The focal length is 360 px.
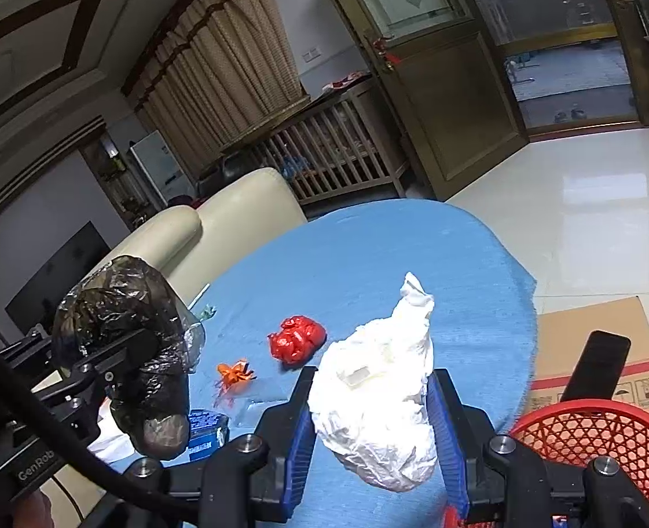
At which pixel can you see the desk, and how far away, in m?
[365, 244], 0.707 m

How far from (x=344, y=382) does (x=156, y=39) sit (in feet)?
14.451

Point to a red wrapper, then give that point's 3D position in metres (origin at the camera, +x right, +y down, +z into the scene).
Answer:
(299, 337), at (-0.036, 0.100, 0.482)

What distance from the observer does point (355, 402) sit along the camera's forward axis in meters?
0.106

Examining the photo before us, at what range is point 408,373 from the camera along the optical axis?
11.1cm

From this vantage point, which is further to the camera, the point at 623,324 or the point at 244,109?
the point at 244,109

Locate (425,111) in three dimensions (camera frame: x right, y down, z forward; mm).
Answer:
(563, -895, 1883)

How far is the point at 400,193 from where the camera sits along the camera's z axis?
7.671ft

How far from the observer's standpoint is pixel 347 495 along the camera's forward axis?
288mm

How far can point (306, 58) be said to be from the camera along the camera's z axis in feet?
8.837

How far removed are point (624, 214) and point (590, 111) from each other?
4.503ft

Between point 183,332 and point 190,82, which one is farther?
point 190,82

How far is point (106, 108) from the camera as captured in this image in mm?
3715

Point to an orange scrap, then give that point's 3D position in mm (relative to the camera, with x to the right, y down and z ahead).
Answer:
(234, 374), at (-146, 173, 536)

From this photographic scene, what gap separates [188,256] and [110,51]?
367.0 centimetres

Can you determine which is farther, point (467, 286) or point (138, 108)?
point (138, 108)

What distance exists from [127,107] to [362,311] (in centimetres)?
483.4

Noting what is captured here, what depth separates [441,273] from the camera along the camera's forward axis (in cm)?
49.8

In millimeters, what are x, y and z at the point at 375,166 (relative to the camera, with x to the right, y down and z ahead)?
(330, -653, 2310)

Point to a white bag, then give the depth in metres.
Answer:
[381,394], 0.107 metres

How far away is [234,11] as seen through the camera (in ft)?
8.363
